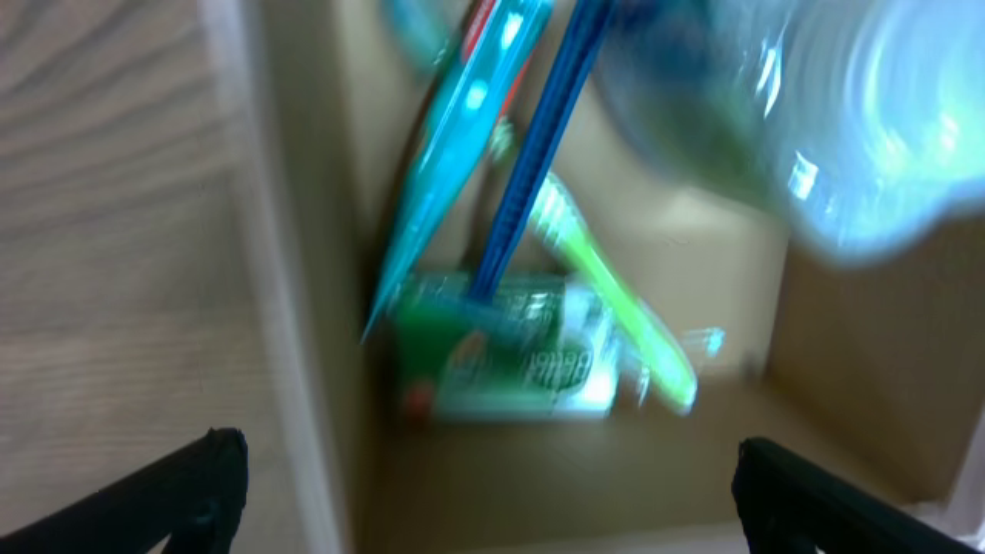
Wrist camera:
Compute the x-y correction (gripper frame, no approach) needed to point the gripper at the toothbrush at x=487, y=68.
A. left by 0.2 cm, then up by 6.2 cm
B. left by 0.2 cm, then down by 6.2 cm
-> A
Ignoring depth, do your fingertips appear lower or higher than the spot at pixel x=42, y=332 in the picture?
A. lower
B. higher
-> A
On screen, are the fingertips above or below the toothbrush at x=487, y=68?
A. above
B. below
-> B
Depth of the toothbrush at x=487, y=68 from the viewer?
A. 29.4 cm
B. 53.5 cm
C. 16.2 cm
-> C
